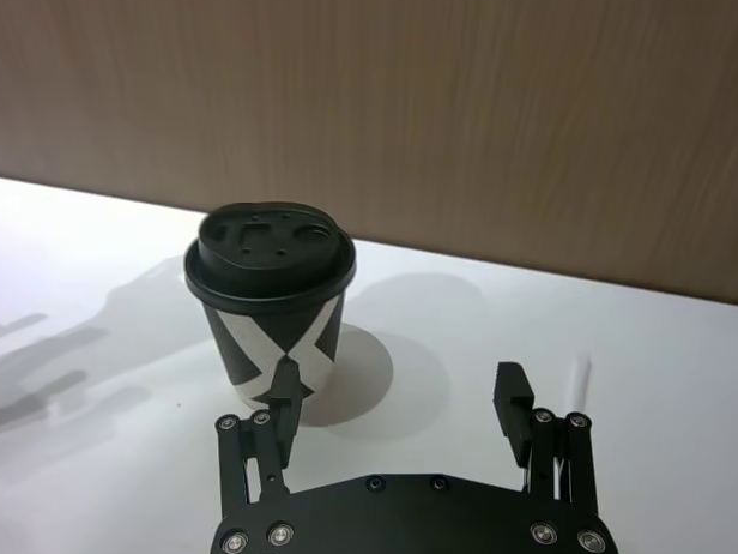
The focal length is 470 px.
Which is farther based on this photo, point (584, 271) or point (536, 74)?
point (584, 271)

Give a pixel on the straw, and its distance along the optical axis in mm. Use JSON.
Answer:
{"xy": [576, 380], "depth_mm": 310}

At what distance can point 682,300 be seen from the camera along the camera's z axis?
0.379 metres

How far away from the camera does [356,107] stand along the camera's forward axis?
0.361 meters

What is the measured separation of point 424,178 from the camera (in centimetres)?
37.9

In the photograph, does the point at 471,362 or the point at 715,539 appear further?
the point at 471,362

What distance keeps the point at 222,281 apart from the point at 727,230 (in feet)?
1.179

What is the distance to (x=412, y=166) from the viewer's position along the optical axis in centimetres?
37.6

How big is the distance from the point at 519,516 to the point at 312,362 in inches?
6.40

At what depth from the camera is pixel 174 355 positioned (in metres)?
0.306

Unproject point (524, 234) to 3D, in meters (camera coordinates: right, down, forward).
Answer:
(0.127, -0.035, 0.387)

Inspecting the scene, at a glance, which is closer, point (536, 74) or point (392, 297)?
point (536, 74)

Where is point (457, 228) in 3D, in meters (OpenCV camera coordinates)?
(0.074, -0.041, 0.399)

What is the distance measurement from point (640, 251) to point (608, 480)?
19.4 cm

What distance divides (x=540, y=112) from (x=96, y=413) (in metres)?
0.343

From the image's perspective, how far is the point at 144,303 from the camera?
34.4 cm

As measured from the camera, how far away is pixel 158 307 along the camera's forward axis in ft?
1.120

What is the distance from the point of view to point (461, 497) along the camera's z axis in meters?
0.109
